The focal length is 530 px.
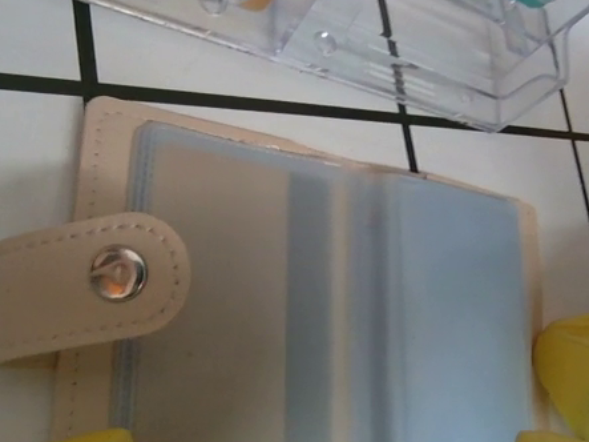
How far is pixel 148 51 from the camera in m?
0.139

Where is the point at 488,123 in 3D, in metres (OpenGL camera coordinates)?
(0.074, 0.037, -0.200)

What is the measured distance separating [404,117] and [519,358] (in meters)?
0.092

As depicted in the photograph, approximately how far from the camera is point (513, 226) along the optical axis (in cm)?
19.4

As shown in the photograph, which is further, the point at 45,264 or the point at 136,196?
the point at 136,196

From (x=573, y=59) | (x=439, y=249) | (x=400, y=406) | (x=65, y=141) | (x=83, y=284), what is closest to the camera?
(x=83, y=284)

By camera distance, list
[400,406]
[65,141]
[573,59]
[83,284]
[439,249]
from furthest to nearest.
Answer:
[573,59] → [439,249] → [400,406] → [65,141] → [83,284]

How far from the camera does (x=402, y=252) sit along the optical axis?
0.162 meters

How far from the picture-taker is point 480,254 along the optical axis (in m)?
0.179

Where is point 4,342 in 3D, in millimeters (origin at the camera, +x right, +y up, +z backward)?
(-53, -22, -96)

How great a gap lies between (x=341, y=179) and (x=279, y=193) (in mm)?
22

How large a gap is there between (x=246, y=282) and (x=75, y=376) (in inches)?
1.77

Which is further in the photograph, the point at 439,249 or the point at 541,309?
the point at 541,309

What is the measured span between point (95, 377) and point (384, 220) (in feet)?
0.307

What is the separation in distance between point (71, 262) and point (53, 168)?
35 millimetres

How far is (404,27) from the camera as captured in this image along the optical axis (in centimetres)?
19.0

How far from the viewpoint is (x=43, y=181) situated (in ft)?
0.388

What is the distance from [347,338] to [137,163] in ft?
0.233

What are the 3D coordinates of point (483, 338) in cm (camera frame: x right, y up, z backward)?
(6.3, -3.9, -16.9)

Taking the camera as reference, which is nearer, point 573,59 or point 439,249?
point 439,249

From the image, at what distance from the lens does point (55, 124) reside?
0.123 meters

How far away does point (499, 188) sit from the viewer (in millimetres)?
196

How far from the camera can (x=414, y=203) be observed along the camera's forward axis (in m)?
0.170
